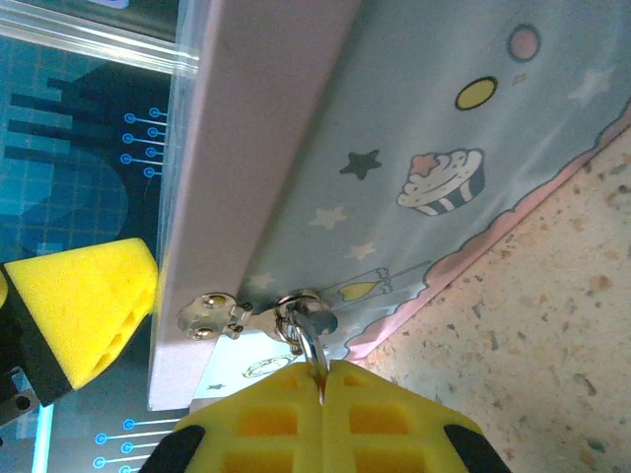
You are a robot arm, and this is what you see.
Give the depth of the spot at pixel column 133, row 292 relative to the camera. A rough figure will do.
0.15 m.

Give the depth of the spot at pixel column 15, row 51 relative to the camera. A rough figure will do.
0.62 m.

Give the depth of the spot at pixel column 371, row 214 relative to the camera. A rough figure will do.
0.08 m.

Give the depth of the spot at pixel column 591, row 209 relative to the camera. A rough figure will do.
0.07 m.

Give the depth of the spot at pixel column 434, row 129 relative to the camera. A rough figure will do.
0.06 m.

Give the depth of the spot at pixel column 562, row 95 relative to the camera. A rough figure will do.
0.06 m.

